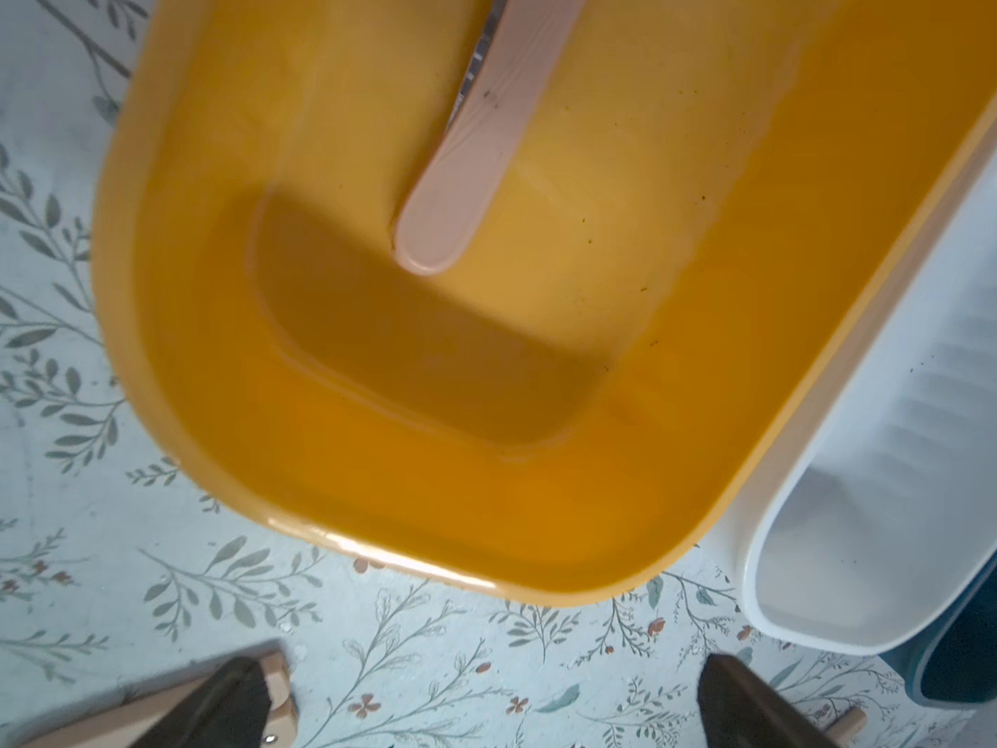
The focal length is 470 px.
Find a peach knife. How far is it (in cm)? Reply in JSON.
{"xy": [479, 145], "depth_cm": 13.2}
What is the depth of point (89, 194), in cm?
12.1
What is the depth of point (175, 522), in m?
0.16
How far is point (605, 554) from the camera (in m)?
0.14
